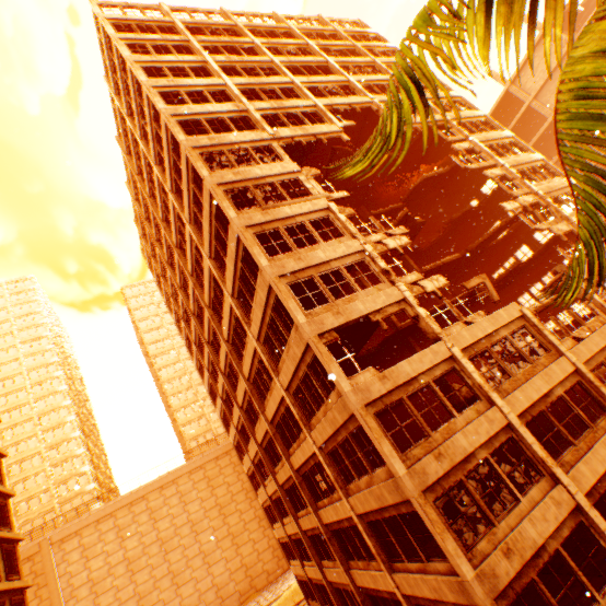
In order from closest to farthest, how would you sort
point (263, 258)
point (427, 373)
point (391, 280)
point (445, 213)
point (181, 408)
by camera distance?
point (427, 373) < point (263, 258) < point (391, 280) < point (445, 213) < point (181, 408)

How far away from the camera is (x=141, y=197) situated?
106 ft

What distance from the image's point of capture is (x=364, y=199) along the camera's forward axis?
3009 cm

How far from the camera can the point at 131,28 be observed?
2566 cm

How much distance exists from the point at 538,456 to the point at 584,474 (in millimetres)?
1735

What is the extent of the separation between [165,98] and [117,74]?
9142mm

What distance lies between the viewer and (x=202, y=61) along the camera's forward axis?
23787 millimetres

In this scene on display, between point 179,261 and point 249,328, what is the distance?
1151 centimetres

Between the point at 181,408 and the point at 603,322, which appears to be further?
the point at 181,408

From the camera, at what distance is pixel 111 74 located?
26959mm

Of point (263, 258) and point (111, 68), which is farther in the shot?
point (111, 68)

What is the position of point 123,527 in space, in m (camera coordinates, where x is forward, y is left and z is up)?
(43.16, 22.96, -28.75)

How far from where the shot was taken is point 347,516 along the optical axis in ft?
49.0

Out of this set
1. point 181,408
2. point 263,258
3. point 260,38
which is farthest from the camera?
point 181,408

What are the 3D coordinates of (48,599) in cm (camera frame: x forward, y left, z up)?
(3781, 2877, -3364)

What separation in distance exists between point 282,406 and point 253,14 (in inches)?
1307

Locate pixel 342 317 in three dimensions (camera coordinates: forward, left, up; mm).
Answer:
(13627, -1552, -607)

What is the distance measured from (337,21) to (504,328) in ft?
116

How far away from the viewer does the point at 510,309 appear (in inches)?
634

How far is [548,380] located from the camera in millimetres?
14090

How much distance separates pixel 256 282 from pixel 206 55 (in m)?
18.2

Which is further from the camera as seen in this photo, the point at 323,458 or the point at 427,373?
the point at 323,458

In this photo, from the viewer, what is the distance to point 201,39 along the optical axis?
25.7 m
